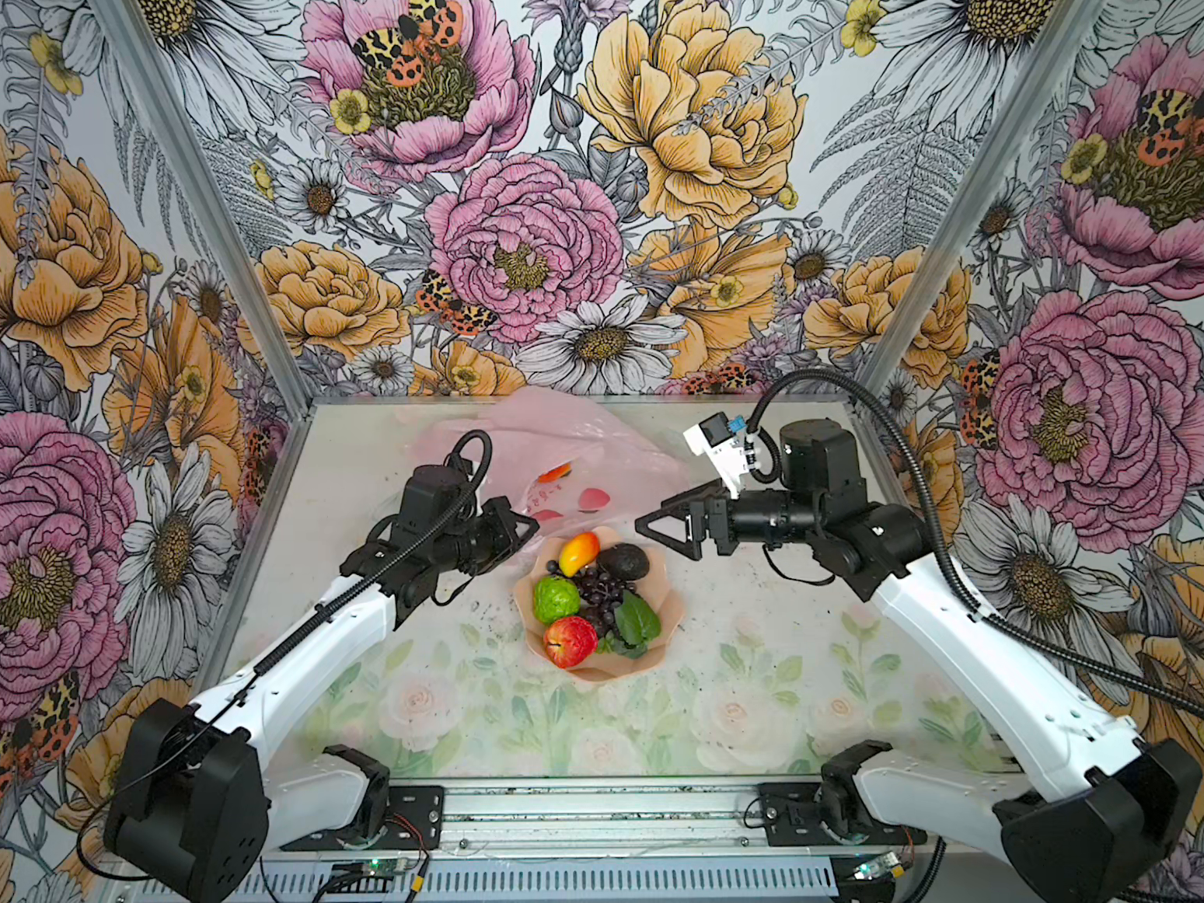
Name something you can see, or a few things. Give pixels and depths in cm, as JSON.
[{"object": "orange yellow mango", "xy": [579, 551], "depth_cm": 92.0}]
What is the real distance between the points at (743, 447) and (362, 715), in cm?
64.3
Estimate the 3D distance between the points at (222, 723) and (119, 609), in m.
0.463
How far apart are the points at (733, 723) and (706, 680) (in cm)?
6.6
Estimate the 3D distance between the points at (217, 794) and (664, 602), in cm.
64.4
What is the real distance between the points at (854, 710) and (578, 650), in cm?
40.8
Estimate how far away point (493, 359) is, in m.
1.212
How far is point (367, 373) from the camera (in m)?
1.242
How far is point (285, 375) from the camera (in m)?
1.210
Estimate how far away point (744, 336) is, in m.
1.173
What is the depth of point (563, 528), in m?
0.980
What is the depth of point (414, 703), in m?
0.849
